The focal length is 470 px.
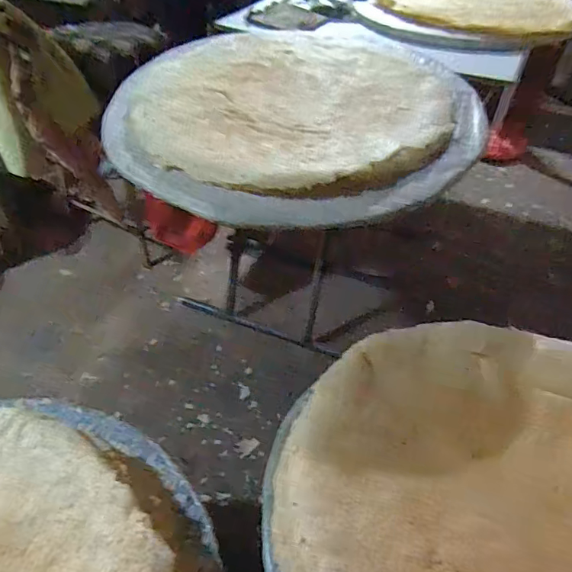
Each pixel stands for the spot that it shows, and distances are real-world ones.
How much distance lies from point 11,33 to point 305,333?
1.038m

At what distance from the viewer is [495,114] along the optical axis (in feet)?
6.855

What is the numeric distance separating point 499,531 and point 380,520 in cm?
14.3

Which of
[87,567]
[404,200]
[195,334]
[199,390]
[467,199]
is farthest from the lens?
[467,199]

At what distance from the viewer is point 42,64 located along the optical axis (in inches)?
45.88

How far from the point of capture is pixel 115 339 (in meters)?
1.338

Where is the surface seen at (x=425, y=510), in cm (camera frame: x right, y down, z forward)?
(17.0, 27.2, 56.7)

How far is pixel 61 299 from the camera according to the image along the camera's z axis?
1601 mm

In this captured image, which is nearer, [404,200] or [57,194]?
[404,200]

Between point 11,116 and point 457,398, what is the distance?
118.7cm

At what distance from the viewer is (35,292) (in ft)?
5.082

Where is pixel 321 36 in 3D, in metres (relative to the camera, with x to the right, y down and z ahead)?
(0.089, -0.626, 1.173)

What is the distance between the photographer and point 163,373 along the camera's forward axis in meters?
1.319

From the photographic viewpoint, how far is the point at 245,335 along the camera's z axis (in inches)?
54.76

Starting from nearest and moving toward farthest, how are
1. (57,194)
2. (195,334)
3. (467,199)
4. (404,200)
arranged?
1. (404,200)
2. (195,334)
3. (57,194)
4. (467,199)

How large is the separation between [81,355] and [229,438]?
1.621 feet

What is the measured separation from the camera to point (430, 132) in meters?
0.840

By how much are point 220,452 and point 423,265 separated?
855mm

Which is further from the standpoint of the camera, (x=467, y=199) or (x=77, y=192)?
(x=467, y=199)

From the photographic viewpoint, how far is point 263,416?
1202mm

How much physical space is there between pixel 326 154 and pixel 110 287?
117.2 centimetres

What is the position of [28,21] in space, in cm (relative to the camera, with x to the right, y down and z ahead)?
(-60.5, -62.1, 110.0)

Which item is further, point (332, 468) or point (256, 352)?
point (256, 352)
